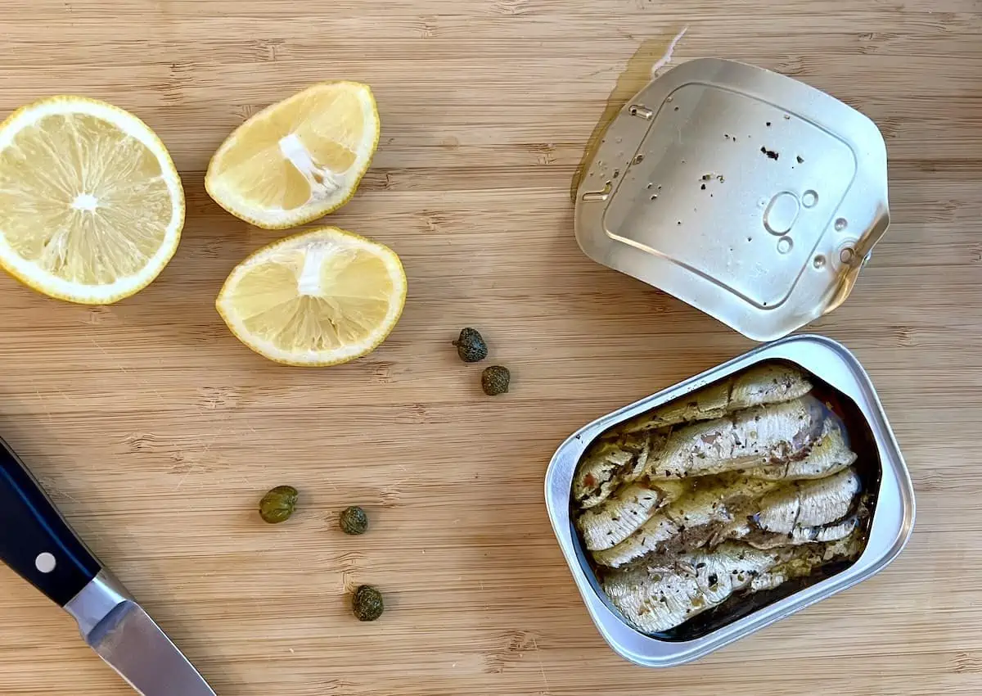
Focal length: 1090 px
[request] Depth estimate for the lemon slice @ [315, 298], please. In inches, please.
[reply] ~12.6 in.
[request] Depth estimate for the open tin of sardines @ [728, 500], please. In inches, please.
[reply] ~13.0 in.
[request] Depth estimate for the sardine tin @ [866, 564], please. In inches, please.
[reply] ~13.2 in.
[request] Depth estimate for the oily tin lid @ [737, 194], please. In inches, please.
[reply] ~12.2 in.
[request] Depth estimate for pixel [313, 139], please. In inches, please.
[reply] ~12.4 in.
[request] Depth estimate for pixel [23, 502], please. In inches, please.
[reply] ~12.3 in.
